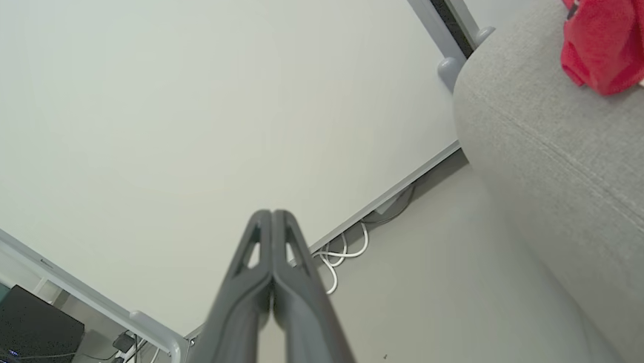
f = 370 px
**Question:** Next: the spot at pixel (488, 52) or the spot at pixel (58, 231), which is closer to the camera?
**Answer:** the spot at pixel (488, 52)

**Question:** Of the spot at pixel (287, 177) and the spot at pixel (537, 123), which lies nearer to the camera?
**Answer:** the spot at pixel (537, 123)

**Question:** What's the 3D distance the spot at pixel (58, 231) to the spot at pixel (537, 123)?
**Answer:** 92.9 cm

**Question:** How far does the camera sit from the spot at pixel (307, 32)?
**Answer:** 66.7 cm

**Question:** Does the spot at pixel (151, 309) sit beyond the 70 cm mark from the camera?
**Answer:** yes

**Question:** From where this photo was taken, how far away is the spot at pixel (66, 189)?
**Answer:** 73.0 cm

